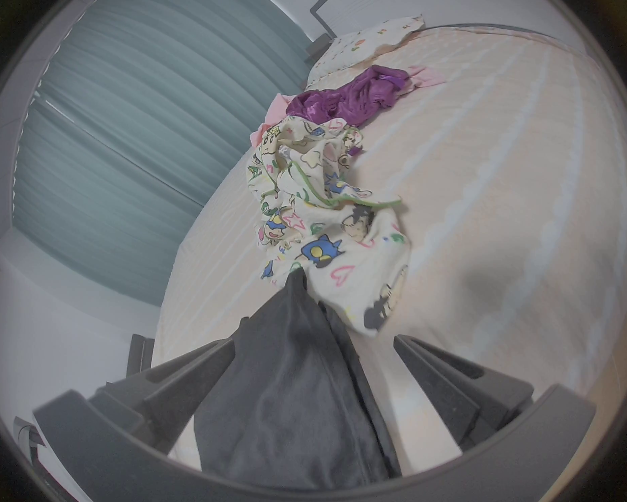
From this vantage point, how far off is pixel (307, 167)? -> It's 0.148m away.
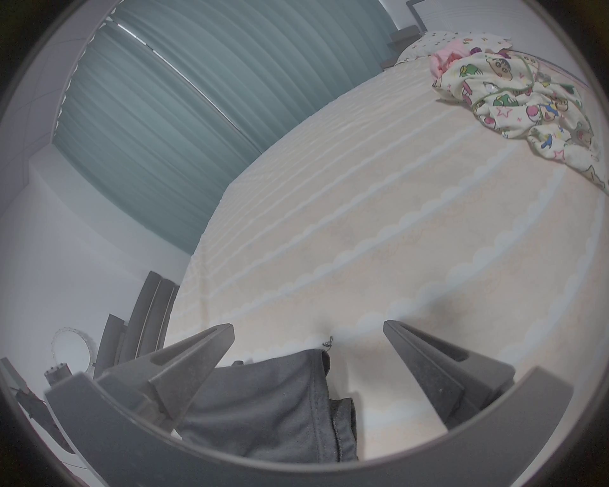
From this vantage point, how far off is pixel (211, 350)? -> It's 0.065m away.
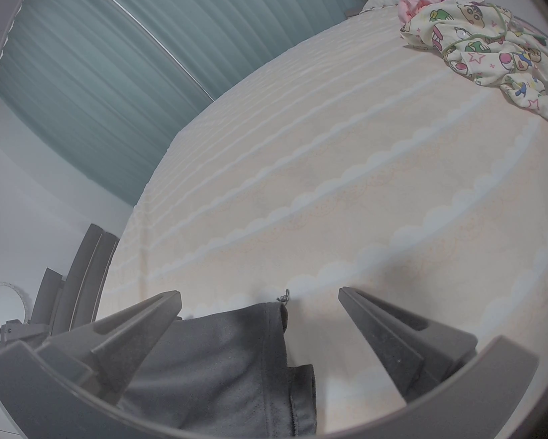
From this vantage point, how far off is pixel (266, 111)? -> It's 0.340m away.
